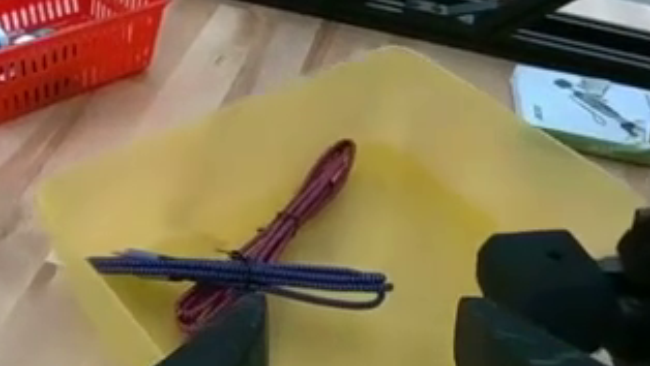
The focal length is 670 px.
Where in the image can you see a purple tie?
(245, 269)

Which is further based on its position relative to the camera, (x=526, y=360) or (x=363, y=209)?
(x=363, y=209)

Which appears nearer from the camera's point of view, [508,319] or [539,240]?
[508,319]

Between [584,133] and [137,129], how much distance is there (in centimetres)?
31.3

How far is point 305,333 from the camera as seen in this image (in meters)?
0.336

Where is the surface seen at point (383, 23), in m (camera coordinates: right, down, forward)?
(0.050, -0.136, 0.582)

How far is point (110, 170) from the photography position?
32.3 centimetres

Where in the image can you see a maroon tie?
[299,216]

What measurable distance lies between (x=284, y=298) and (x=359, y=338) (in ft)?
0.144

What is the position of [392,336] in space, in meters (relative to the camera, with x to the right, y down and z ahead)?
(0.034, 0.079, 0.344)

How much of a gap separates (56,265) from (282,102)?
0.500ft

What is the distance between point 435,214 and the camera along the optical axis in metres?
0.419

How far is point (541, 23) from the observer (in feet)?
1.981

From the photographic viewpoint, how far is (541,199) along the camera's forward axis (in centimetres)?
39.9

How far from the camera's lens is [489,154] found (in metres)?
0.419

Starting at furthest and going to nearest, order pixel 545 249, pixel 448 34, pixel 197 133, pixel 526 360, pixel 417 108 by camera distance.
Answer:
pixel 448 34 > pixel 417 108 > pixel 197 133 > pixel 545 249 > pixel 526 360

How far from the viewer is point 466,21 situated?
575 millimetres

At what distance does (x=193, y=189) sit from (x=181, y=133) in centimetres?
4.0

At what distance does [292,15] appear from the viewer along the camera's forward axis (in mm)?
586
